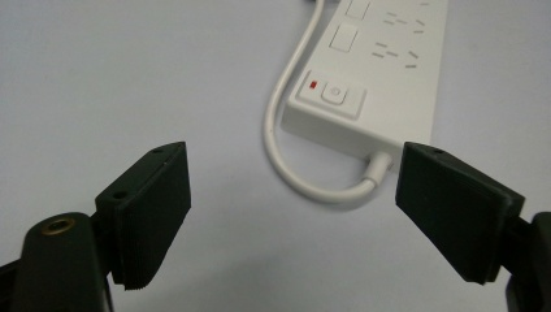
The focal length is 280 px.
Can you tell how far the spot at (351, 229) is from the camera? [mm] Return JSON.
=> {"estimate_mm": 153}
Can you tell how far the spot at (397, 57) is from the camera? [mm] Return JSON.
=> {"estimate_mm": 196}
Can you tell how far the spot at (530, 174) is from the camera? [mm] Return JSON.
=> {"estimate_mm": 182}
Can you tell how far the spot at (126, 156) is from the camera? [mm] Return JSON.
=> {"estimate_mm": 166}
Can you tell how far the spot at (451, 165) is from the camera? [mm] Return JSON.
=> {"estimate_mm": 80}
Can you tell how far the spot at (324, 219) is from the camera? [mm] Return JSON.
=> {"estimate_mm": 155}
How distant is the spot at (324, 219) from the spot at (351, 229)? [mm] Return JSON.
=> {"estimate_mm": 16}
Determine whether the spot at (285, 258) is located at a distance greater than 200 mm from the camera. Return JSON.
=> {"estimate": false}
